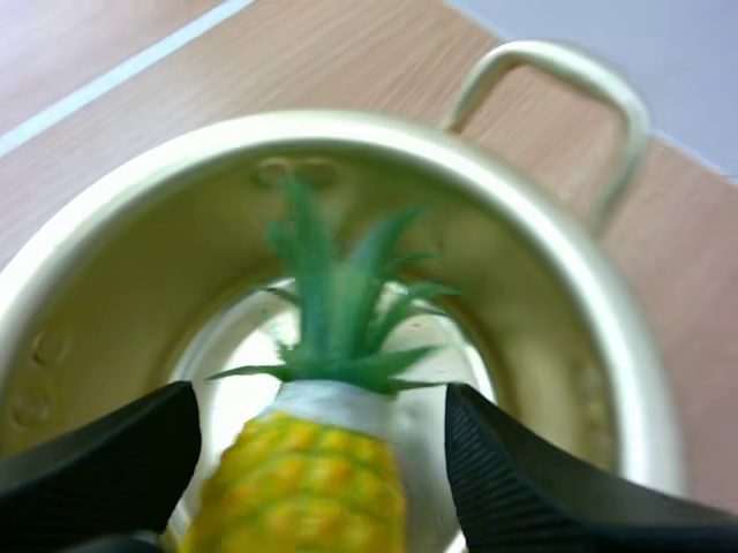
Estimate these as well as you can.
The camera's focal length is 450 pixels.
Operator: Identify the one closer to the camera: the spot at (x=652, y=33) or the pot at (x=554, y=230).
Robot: the pot at (x=554, y=230)
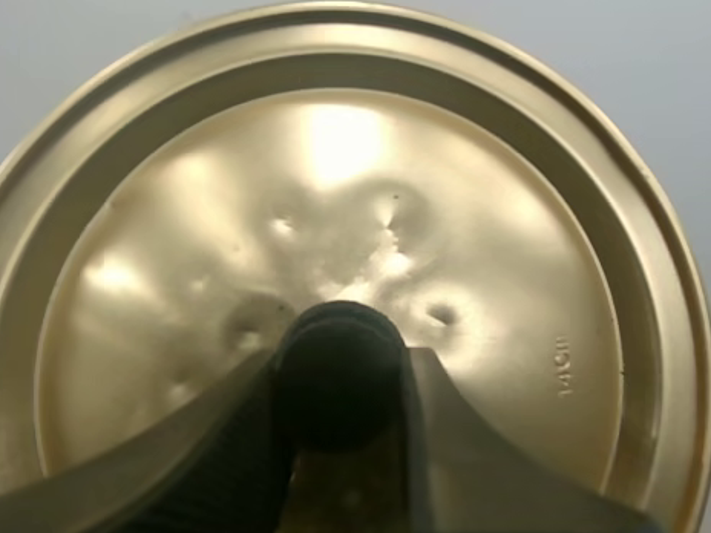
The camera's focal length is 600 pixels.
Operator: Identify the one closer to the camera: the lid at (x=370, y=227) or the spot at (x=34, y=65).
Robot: the lid at (x=370, y=227)
